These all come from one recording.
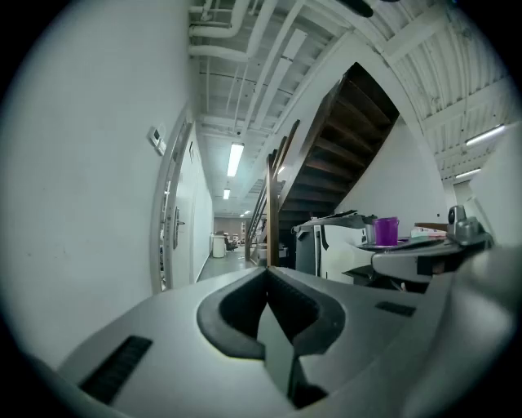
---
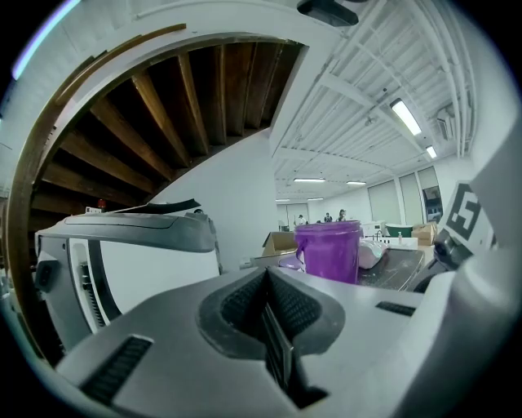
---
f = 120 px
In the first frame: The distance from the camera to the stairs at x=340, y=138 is 1.34 meters.
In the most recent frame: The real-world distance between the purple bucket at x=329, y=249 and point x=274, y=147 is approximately 2.22 meters.
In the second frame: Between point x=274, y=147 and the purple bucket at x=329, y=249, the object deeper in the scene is point x=274, y=147.
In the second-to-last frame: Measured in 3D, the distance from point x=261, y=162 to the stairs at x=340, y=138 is 1.54 meters.
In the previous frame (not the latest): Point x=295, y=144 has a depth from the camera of 1.65 meters.
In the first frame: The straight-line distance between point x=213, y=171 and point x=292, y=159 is 2.18 meters.
